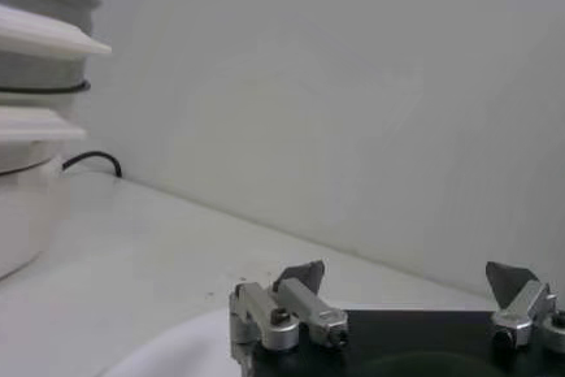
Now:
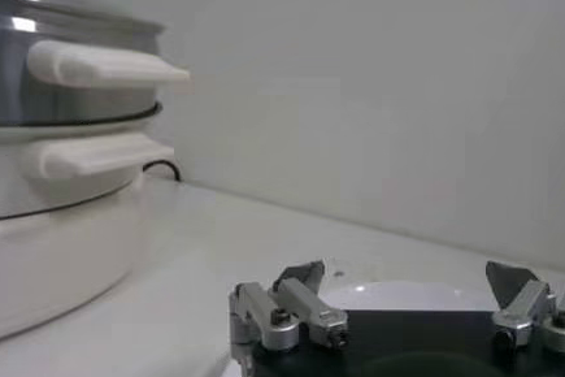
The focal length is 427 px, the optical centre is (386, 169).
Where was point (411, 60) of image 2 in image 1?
[371, 71]
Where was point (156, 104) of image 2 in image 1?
[83, 83]
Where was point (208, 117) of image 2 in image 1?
[156, 112]
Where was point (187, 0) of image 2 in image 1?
out of view
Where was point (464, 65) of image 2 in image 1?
[425, 81]
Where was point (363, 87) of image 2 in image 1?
[320, 95]
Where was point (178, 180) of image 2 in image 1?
[119, 176]
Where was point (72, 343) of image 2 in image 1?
out of view
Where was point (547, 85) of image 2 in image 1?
[507, 108]
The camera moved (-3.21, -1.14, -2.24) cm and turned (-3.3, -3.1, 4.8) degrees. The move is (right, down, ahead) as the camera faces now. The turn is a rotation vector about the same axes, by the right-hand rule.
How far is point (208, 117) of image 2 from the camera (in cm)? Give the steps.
Match in image 1: (156, 112)
Lens distortion: small
Corrected for the turn = (156, 112) rotated by (3.3, 3.1, -4.8) degrees = (178, 107)
Disparity in x = 178 - 208 = -30 px
Pixels from centre = 178 - 386 = -208 px
Depth = (focal length × move right - pixels from centre × move ahead) / disparity = (427 × (-3.21) - (-208) × (-2.24)) / (-30) = (-1370.67 - 465.92) / (-30) = -1836.59 / (-30) = 61.2 cm
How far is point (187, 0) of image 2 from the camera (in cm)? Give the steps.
Match in image 1: out of view, so can't triangulate
Estimated depth ≈ 58.0 cm
